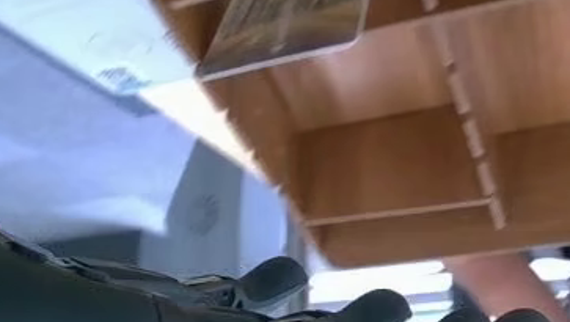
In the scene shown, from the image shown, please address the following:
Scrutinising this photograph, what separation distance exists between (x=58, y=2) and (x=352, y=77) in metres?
0.137

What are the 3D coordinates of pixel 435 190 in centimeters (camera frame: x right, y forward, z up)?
(7.1, 31.0, -1.4)

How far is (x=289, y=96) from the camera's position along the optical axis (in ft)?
1.117

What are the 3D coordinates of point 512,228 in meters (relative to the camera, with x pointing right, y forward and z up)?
(0.109, 0.312, -0.032)

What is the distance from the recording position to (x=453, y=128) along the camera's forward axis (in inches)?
12.53

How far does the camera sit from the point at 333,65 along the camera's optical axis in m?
0.321

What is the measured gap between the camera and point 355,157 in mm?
337

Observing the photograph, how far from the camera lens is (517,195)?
0.316 meters

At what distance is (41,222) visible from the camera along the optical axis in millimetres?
3498

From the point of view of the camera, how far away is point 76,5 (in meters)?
0.323

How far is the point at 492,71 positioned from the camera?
0.304 metres

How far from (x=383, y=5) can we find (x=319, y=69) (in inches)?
3.23
